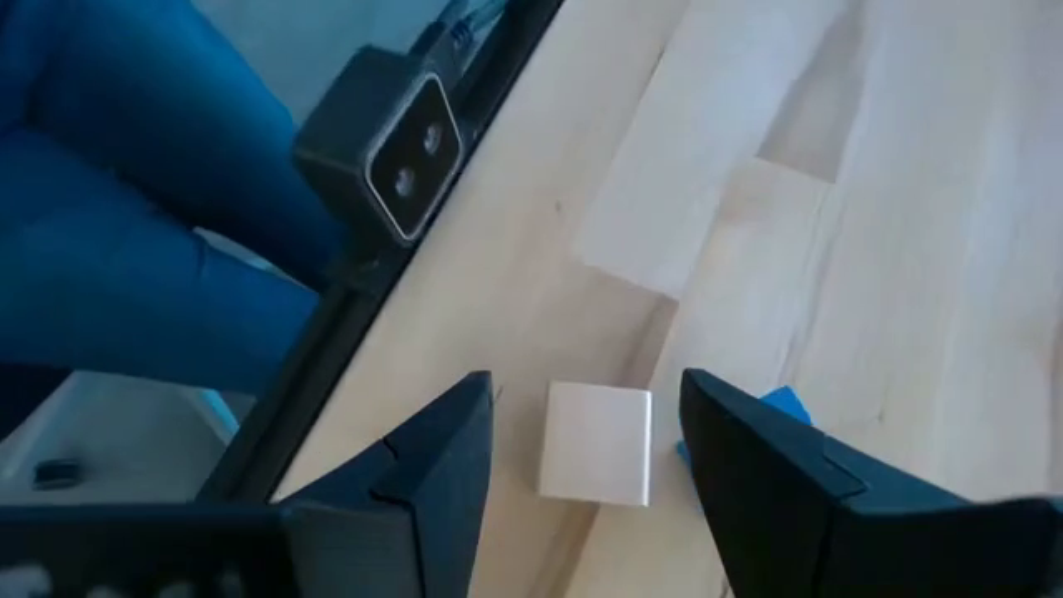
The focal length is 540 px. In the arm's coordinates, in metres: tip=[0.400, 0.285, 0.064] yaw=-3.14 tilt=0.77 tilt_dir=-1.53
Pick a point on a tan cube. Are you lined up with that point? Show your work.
Tan cube: pixel (600, 444)
Spot straight below the gripper: (582, 428)
Error right in the image ≈ 0.005 m
Error up in the image ≈ -0.004 m
Image right, in the arm's axes = (cos(yaw), sin(yaw)) = (cos(-3.14), sin(-3.14)) = (-1.000, -0.002)
Image up, in the arm's axes = (-sin(yaw), cos(yaw)) = (0.002, -1.000)
Move = error right × image right + error up × image up = 0.005 × (-1.000, -0.002) + (-0.004) × (0.002, -1.000) = (-0.005, 0.004) m
New position = tip + move = (0.400, 0.285) + (-0.005, 0.004) = (0.395, 0.289) m
Distance to move = √((-0.005)² + 0.004²) = 0.006 m
Lined up (within 0.02 m)? 0.006 < 0.02, so yes
